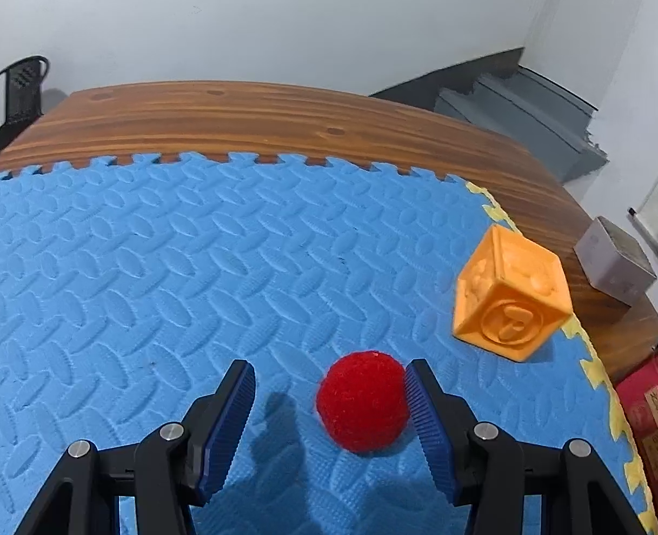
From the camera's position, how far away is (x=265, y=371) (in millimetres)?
149

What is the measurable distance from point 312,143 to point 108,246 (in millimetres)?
266

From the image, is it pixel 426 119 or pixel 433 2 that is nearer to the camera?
pixel 426 119

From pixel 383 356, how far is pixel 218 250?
0.393 feet

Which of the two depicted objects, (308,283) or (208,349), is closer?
(208,349)

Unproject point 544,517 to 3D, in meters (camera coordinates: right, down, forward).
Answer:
(0.052, 0.060, 0.050)

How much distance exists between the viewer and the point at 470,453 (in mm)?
67

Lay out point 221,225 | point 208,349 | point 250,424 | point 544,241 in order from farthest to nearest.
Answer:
point 544,241 → point 221,225 → point 208,349 → point 250,424

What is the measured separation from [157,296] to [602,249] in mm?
448

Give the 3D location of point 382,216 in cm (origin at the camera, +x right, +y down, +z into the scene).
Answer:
(4.2, -4.0, 25.7)

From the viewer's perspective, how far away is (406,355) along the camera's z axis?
0.171 m

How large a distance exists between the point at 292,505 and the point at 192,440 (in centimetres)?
6.8

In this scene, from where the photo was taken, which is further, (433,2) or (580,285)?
(433,2)

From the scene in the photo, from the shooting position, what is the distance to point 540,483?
5.6 cm

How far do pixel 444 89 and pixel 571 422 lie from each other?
2011 mm

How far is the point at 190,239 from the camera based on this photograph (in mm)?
199

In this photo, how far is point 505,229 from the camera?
0.183 meters

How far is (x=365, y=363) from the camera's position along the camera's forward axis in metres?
0.128

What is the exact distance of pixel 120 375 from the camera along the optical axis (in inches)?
5.06

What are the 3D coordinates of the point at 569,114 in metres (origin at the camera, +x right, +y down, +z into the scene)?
(1.229, -0.798, 1.249)

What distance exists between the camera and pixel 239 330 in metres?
0.161

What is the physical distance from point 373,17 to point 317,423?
6.094 ft

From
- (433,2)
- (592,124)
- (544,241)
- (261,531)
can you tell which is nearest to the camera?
(261,531)
